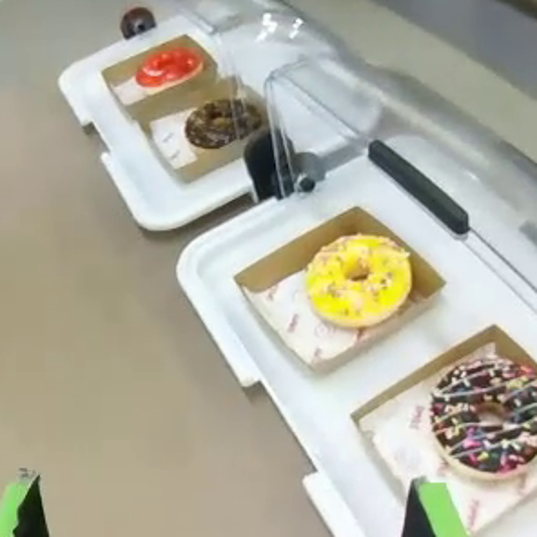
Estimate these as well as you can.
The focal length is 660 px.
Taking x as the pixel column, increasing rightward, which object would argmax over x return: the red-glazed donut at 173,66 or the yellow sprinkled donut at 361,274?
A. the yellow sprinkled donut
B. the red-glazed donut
A.
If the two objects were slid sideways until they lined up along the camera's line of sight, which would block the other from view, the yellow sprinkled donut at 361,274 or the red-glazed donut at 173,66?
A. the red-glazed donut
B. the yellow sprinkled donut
B.
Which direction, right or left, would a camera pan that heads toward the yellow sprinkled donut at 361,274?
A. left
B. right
B.
